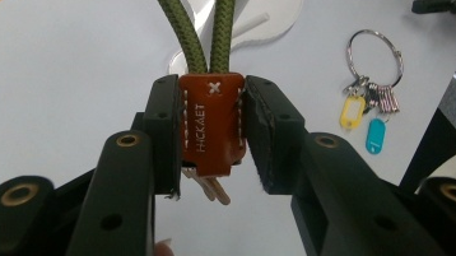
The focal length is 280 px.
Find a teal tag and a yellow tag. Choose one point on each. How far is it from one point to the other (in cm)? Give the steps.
Teal tag: at (377, 126), depth ≈ 35.5 cm
Yellow tag: at (354, 102), depth ≈ 35.3 cm
Difference in the image plane ≈ 4.4 cm
Depth difference = 35.5 - 35.3 = 0.2 cm
Straight-line distance = sqrt(difference in the image plane^2 + depth difference^2) = sqrt(4.4^2 + 0.2^2) = 4.4 cm
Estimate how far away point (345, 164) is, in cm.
6.7
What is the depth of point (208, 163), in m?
0.10
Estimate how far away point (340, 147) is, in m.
0.07
